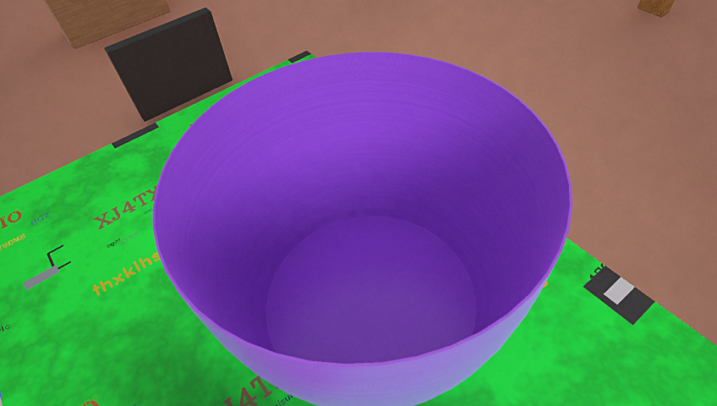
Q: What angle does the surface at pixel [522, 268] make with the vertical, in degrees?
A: 10°
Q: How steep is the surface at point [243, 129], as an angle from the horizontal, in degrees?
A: 87°
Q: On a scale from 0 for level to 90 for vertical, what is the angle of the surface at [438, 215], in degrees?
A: 70°
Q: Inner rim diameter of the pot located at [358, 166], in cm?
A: 25.2cm
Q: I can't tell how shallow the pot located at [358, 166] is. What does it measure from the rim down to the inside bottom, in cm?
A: 17.2cm
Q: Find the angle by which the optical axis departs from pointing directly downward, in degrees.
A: 40°
